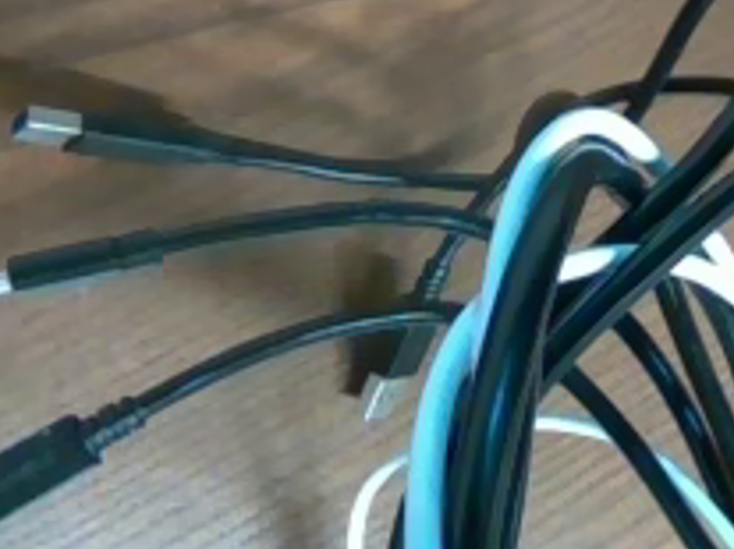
I'm trying to figure out if the spot at x=494, y=359 or the spot at x=26, y=440 is closer to the camera. Which?
spot at x=494, y=359

Give the depth of the spot at x=175, y=522 relative to the camera. Report lengths in m. Digits only.
0.280

Depth estimate for the spot at x=491, y=154, please. Report lengths in m. Digits only.
0.313

Can you tell how far the spot at x=427, y=23 is from the camera in m? Digits only.
0.310

Judging from the image, how far is the spot at x=101, y=483 from the spot at x=491, y=154 in m? Digits only.
0.131

How far does the spot at x=115, y=324 lie from the point of view of this shot in m? Digits only.
0.279

how far apart the spot at x=175, y=522 and the spot at x=26, y=440
Report lengths in m. Digits only.
0.040

